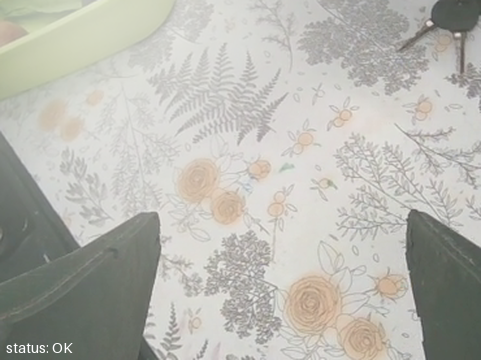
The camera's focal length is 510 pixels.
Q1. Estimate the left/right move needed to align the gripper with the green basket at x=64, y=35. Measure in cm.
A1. From here, 20.9 centimetres to the left.

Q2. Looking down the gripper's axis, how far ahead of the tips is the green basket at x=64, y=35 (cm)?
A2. Around 31.2 centimetres forward.

